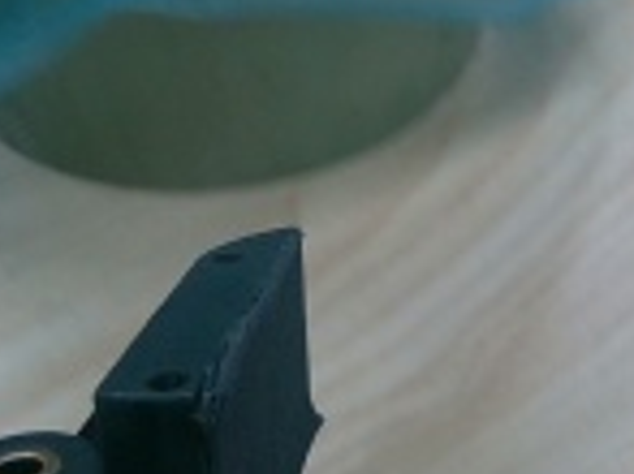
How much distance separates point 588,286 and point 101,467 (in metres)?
0.169

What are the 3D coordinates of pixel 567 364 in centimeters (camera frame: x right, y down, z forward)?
(5.8, 2.9, 21.0)

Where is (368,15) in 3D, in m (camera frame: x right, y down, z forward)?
(0.013, -0.051, 0.222)

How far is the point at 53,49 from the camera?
213 millimetres

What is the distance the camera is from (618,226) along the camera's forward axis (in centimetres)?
23.4

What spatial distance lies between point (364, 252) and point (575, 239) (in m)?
0.054

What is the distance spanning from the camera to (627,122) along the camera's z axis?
257mm

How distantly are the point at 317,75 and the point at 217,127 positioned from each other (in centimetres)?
2.7

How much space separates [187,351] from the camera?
8.4 cm

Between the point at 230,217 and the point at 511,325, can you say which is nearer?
the point at 511,325

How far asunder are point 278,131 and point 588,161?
8.4cm

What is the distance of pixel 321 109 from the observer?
239 mm

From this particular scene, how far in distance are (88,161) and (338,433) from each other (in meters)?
0.098

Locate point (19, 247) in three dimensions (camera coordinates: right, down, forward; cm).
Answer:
(-7.1, 0.3, 24.3)

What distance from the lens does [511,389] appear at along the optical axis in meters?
0.206

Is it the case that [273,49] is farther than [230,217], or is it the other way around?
[230,217]

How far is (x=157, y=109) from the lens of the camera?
0.229 meters

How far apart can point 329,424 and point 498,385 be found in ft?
0.127

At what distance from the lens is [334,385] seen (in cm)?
21.1

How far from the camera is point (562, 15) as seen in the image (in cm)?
28.9
